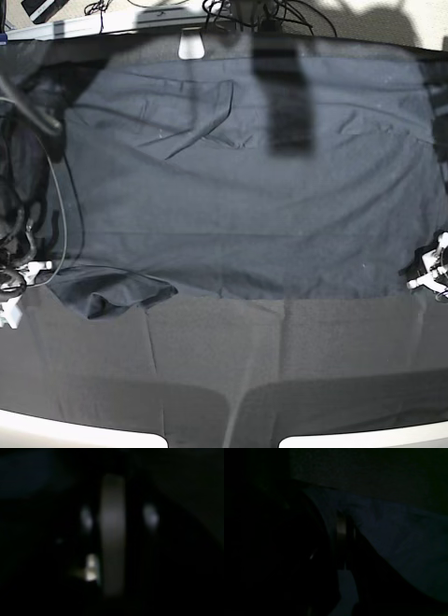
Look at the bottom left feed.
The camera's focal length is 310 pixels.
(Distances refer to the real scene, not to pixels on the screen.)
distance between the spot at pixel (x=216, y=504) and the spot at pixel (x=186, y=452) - 2.3 cm.
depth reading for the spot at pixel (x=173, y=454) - 11.1 cm.
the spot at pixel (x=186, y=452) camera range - 11.0 cm.
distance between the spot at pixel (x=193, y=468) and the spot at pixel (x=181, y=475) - 0.5 cm.
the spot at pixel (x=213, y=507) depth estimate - 11.7 cm.
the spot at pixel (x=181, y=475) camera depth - 11.3 cm.
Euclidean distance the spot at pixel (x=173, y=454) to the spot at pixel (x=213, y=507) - 2.6 cm.
